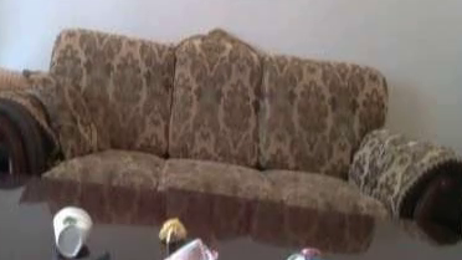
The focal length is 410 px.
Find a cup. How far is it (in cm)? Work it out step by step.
Pixel: (72, 223)
Edge pixels: (53, 224), (85, 238)
Size in pixels = sqrt((85 - 53)^2 + (238 - 224)^2) = 35 px
Real size ≈ 7.2 cm
Depth = focal length * real size / size in pixels = 410 * 7.2 / 35 = 84.3 cm
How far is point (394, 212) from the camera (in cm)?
184.5
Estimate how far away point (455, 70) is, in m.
2.709
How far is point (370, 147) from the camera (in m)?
2.273
